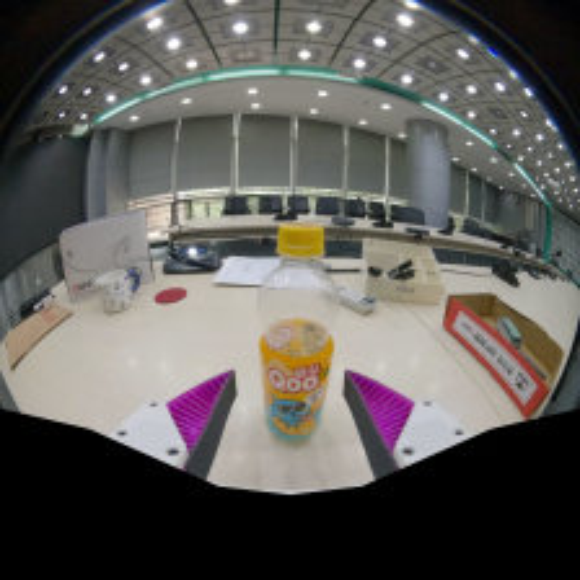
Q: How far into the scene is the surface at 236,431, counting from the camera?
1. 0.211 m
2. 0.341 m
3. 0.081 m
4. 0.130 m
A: 1.
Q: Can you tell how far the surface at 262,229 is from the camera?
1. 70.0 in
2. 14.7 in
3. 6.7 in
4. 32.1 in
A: 1.
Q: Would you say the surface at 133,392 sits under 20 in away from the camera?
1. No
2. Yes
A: 2.
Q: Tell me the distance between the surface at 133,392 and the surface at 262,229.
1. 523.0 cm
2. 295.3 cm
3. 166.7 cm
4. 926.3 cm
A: 3.
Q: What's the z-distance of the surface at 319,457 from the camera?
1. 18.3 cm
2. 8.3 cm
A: 1.
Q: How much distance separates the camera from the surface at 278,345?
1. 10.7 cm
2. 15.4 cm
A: 2.
